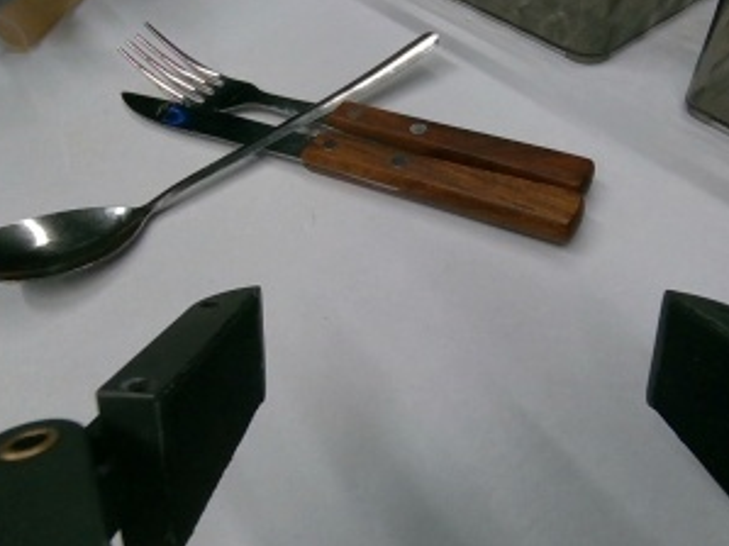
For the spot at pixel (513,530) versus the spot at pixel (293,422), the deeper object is the spot at pixel (293,422).
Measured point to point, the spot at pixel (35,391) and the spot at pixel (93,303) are 30 millimeters apart.
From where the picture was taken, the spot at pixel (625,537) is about 106 millimeters away.
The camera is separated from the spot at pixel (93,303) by 173 millimeters.
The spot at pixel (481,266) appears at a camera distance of 156 millimeters.
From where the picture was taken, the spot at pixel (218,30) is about 274 millimeters away.
